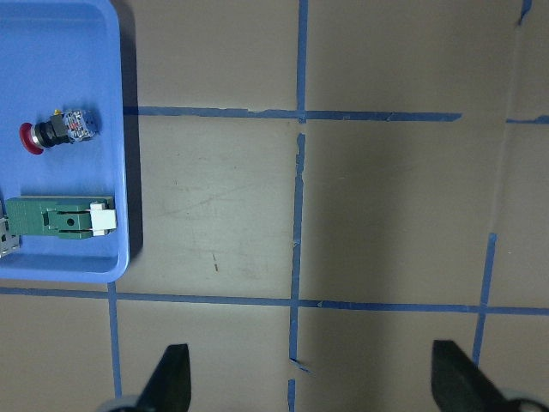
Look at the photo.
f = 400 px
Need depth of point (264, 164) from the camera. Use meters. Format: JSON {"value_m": 0.479}
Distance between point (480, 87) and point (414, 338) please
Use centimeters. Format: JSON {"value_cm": 32.1}
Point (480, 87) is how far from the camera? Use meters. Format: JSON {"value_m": 0.452}
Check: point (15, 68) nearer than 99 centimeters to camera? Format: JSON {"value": true}
